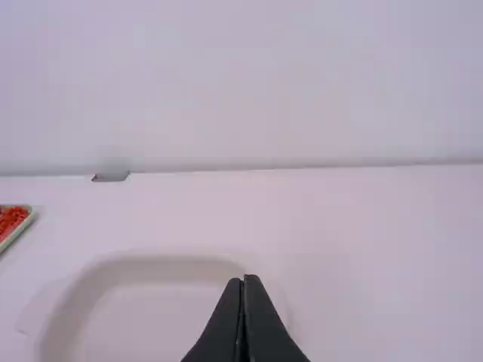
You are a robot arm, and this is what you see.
Does the white dish seen at (136, 295) sit on the left-hand side of the gripper in this picture? Answer in JSON. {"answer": true}
